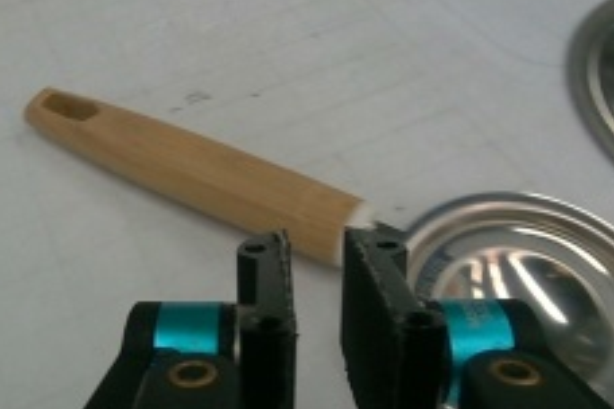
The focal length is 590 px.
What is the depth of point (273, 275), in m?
0.089
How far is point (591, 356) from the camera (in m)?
0.144
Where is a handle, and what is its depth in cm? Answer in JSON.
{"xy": [254, 195], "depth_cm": 16.3}
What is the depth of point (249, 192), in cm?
16.4
